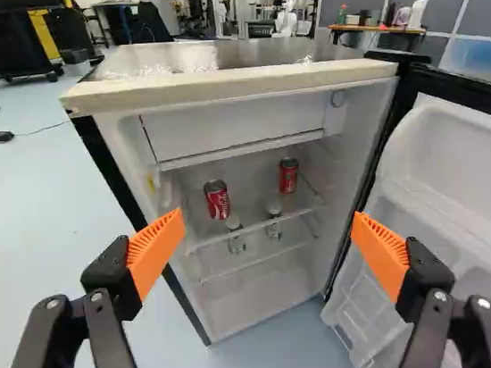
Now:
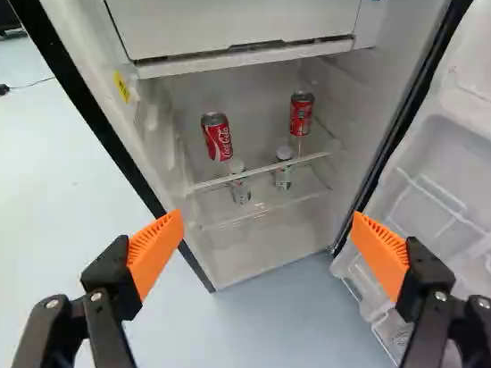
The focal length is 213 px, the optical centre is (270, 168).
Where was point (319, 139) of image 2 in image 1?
[304, 195]
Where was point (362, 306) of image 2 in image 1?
[352, 354]
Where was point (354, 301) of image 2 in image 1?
[344, 348]
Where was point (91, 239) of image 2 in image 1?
hidden
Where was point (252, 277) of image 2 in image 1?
[247, 327]
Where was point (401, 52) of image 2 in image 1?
[358, 142]
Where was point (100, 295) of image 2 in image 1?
on the gripper
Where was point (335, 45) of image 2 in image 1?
[310, 135]
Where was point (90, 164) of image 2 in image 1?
[91, 213]
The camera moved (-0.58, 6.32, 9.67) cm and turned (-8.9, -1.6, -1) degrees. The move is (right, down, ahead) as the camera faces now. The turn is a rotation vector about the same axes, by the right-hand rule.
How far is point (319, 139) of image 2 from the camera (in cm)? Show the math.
Match in image 1: (304, 195)
Lens distortion: small
With the camera's turn undone = (304, 195) rotated by (8.9, 1.6, 1) degrees = (310, 162)
Disparity in y = 162 - 139 = 23 px
Pixels from centre = 162 - 168 = -6 px
Depth = (focal length × move down - pixels from centre × move ahead) / disparity = (213 × 6.32 - (-6) × 9.67) / 23 = (1346.16 - (-58.02)) / 23 = 1404.18 / 23 = 61.1 cm
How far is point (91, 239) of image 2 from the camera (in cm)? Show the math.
Match in image 1: hidden, so can't triangulate
Estimated depth ≈ 78.5 cm
